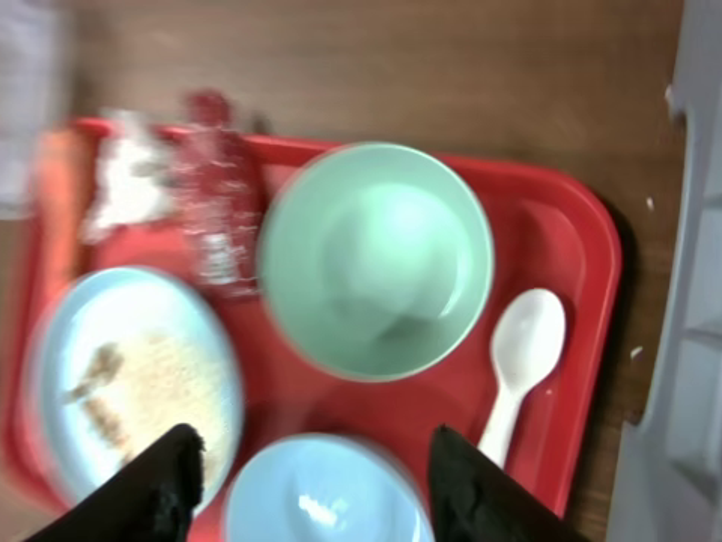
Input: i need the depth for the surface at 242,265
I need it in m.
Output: 0.309 metres.
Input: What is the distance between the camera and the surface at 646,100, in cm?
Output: 26.9 centimetres.
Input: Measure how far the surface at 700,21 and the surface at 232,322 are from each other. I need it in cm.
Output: 29.8 centimetres.
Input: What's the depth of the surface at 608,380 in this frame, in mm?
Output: 269 millimetres.
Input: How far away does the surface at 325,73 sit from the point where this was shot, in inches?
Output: 12.5 inches.
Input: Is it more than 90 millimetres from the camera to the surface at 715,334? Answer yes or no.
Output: Yes.
